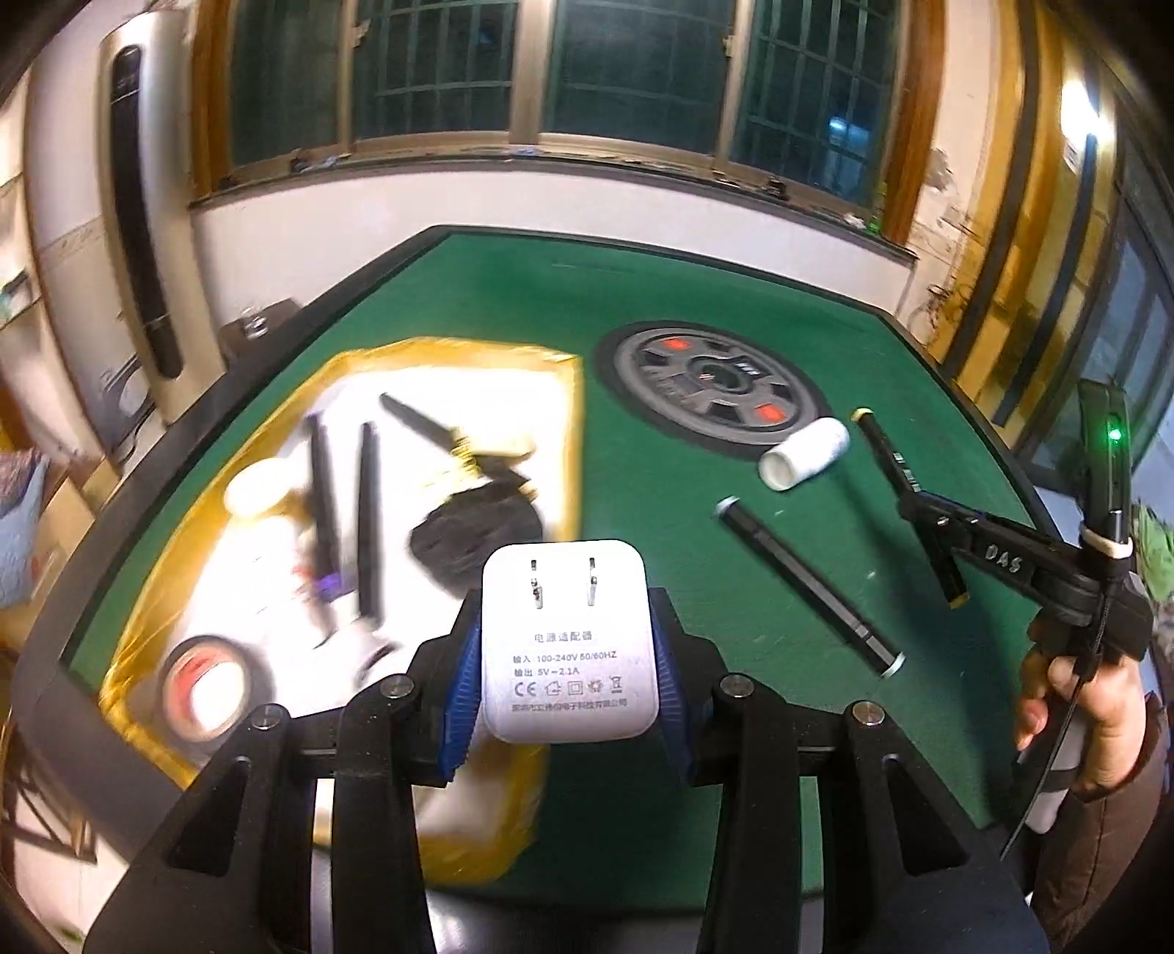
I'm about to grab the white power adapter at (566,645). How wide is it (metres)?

0.039 metres

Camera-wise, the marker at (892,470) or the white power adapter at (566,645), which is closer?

The white power adapter

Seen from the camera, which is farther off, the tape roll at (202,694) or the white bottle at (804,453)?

The white bottle

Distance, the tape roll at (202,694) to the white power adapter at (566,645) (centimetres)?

17.7 centimetres

